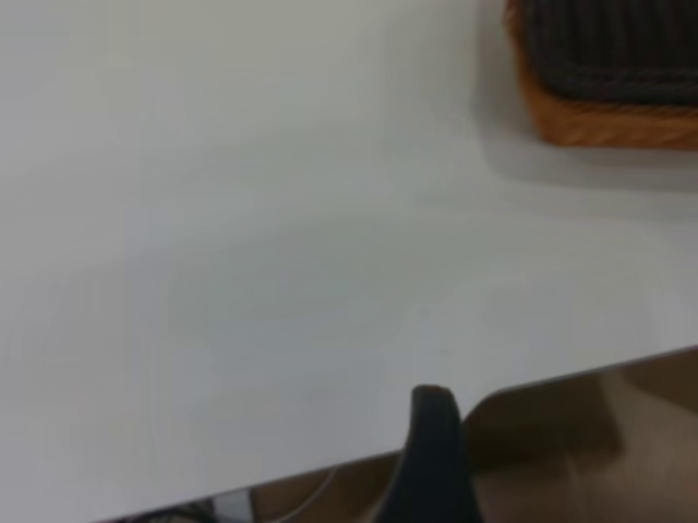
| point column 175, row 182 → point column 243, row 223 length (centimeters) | 7.1 |
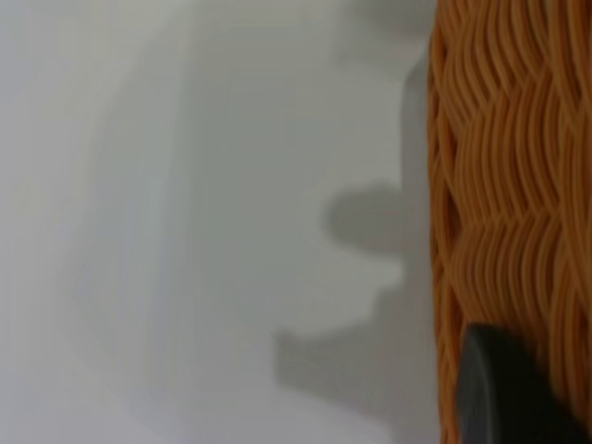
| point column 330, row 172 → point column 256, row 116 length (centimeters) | 4.8 |
